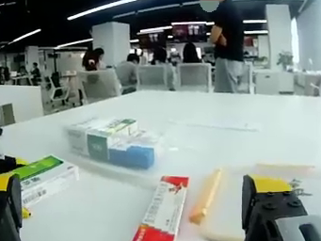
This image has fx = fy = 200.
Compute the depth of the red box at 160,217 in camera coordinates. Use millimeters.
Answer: Depth: 210 millimeters.
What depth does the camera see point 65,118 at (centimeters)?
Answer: Somewhere near 68 centimeters.
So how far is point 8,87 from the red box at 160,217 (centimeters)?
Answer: 219 centimeters or so.
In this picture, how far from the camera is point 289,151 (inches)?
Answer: I'd say 15 inches.
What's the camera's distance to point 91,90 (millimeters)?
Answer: Point 91,90 sits about 1869 millimeters away.
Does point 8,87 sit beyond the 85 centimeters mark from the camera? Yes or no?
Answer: yes
